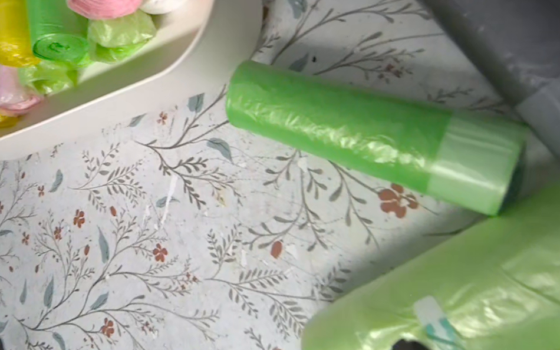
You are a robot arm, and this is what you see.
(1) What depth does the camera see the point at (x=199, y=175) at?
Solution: 299 mm
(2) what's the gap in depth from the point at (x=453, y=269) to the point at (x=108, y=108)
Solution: 64 mm
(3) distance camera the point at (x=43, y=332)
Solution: 374 mm
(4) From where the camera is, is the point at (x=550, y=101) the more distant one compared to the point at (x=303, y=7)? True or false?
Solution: false
